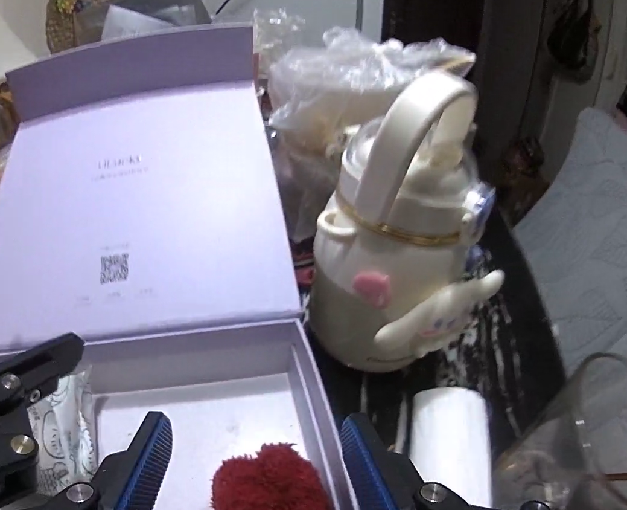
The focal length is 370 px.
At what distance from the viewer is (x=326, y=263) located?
21.7cm

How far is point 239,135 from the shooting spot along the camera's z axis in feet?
0.889

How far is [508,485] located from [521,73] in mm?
3082

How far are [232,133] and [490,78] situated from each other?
11.295ft

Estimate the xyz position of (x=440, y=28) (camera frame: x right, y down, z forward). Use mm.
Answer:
(1232, -2116, 2842)

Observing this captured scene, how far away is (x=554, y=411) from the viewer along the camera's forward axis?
0.480ft

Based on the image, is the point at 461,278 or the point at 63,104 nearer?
the point at 461,278

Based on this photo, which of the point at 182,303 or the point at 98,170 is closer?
the point at 182,303

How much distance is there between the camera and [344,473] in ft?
0.480

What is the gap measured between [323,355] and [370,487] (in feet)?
0.597

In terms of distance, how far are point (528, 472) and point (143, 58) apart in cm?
39.2

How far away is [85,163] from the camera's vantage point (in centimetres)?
23.8

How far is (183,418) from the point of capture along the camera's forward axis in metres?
0.208

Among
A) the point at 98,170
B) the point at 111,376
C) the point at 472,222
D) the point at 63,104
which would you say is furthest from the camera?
the point at 63,104

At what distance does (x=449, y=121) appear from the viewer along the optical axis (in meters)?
0.187

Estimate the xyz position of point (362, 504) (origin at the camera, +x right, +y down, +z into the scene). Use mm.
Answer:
(16, 67, 85)

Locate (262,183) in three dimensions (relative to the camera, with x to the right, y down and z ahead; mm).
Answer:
(-34, -49, 253)

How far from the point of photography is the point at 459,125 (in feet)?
0.627

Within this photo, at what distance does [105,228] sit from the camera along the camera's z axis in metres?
0.217

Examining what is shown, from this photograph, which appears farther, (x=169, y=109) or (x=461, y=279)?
(x=169, y=109)

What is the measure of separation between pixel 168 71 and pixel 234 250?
18.1 cm

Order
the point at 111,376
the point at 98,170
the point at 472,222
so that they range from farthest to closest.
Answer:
the point at 98,170, the point at 111,376, the point at 472,222

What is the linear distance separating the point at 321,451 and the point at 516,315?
0.838ft
